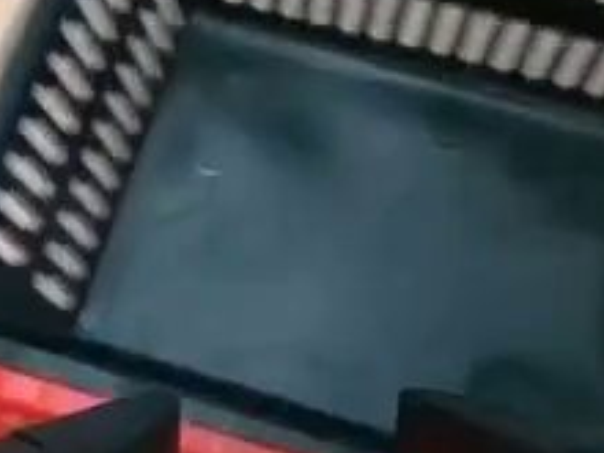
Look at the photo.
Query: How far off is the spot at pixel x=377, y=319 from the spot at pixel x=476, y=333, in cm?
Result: 2.2
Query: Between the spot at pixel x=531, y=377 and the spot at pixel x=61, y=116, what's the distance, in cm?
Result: 11.4
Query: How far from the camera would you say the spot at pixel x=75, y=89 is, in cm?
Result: 18.3
